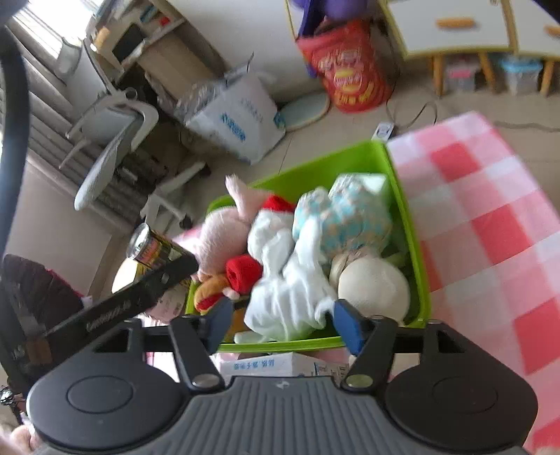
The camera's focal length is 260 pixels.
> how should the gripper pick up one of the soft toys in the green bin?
Gently pinch its body from above
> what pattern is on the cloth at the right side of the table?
It has a pink, red and white checked pattern.
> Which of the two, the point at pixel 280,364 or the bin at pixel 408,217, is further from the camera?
The bin
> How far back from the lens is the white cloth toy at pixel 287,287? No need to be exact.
Roughly 21 centimetres
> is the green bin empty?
No, it's full of soft toys.
